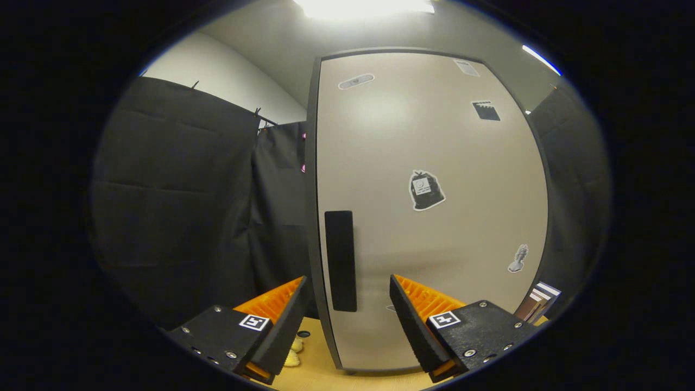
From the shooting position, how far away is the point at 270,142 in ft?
3.345

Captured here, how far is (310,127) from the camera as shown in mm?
222

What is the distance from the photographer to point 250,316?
65 millimetres

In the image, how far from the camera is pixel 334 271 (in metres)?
0.181

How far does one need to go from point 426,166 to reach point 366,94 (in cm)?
14.8

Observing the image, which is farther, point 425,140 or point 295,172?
point 295,172

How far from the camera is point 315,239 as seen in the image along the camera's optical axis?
0.668 feet

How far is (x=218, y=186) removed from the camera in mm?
751

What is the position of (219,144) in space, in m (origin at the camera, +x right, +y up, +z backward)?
(-0.757, 0.383, -0.756)

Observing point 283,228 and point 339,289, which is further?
point 283,228

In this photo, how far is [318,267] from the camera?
0.199m

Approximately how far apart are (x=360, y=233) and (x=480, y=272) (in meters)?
0.165

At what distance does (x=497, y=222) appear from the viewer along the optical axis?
0.162m

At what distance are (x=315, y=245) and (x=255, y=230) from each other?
0.850 metres

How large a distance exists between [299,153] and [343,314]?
3.373ft

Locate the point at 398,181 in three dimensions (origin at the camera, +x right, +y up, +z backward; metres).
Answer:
(0.052, 0.027, -0.194)
